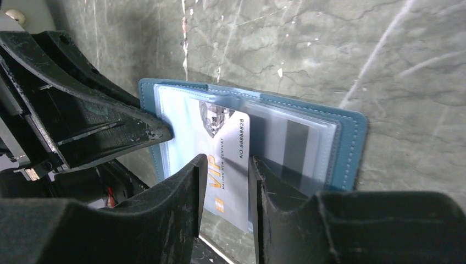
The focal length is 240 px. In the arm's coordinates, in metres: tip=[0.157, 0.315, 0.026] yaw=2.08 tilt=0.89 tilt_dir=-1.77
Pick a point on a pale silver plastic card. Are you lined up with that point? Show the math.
Pale silver plastic card: at (226, 165)
Spot straight below the gripper: (233, 158)
Gap right in the picture ≈ -0.007 m
Gap up in the picture ≈ -0.008 m
Picture right, in the arm's axes = (cos(yaw), sin(yaw)) = (cos(2.08), sin(2.08)) = (-0.487, 0.873)
Picture up, in the arm's axes = (-sin(yaw), cos(yaw)) = (-0.873, -0.487)
Move = gap right * picture right + gap up * picture up = -0.007 * (-0.487, 0.873) + (-0.008) * (-0.873, -0.487) = (0.010, -0.002) m
Target = tip + move = (0.157, 0.315) + (0.010, -0.002) = (0.167, 0.313) m
Distance to move = sqrt(0.010^2 + (-0.002)^2) = 0.010 m
Lined up (within 0.02 m)? 0.010 < 0.02, so yes
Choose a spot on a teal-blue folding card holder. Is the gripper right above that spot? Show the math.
Teal-blue folding card holder: at (347, 143)
Spot straight below the gripper: (233, 158)
Gap right in the picture ≈ 0.063 m
Gap up in the picture ≈ 0.024 m
Picture right, in the arm's axes = (cos(yaw), sin(yaw)) = (cos(2.08), sin(2.08)) = (-0.487, 0.873)
Picture up, in the arm's axes = (-sin(yaw), cos(yaw)) = (-0.873, -0.487)
Move = gap right * picture right + gap up * picture up = 0.063 * (-0.487, 0.873) + 0.024 * (-0.873, -0.487) = (-0.052, 0.043) m
Target = tip + move = (0.157, 0.315) + (-0.052, 0.043) = (0.105, 0.358) m
Distance to move = sqrt((-0.052)^2 + 0.043^2) = 0.067 m
Lined up (within 0.02 m)? 0.067 >= 0.02, so no
